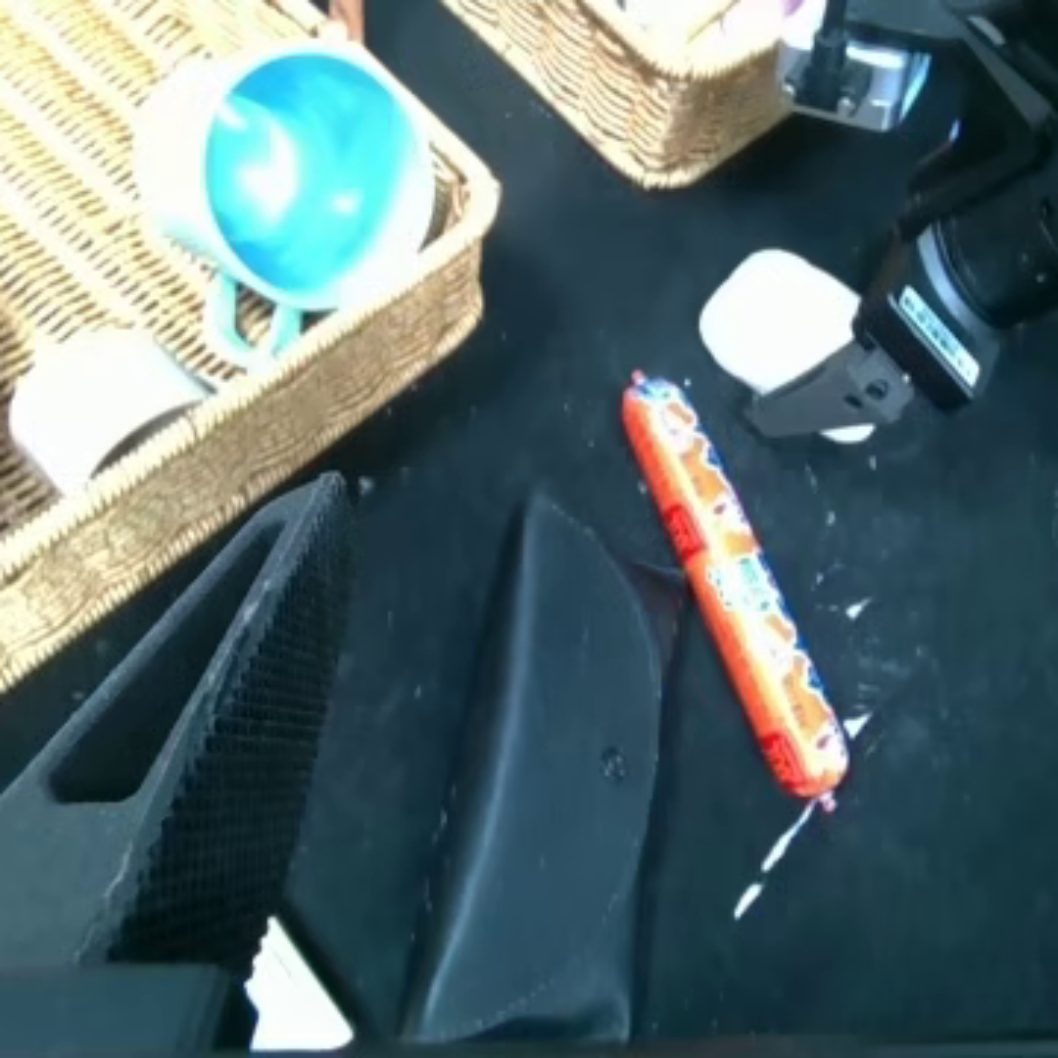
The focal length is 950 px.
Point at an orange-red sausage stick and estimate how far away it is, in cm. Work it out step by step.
Location: (721, 556)
Endpoints: (701, 605), (771, 574)
Size in the image = √((771 − 701)² + (605 − 574)²) = 77 px
Physical size ≈ 2.7 cm
Distance = focal length × physical size / size in the image = 950 × 2.7 / 77 = 33.3 cm
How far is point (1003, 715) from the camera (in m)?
0.362
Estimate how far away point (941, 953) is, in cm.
32.1
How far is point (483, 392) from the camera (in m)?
0.377
